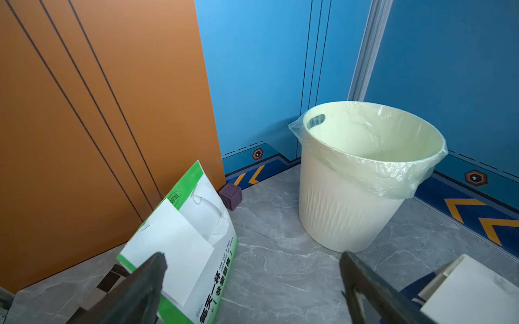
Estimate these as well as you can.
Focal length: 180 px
After going 20 cm forward, am I still short of the green-and-white bag @ (188, 230)? True or false? False.
right shift needed to reach the green-and-white bag @ (188, 230)? True or false? False.
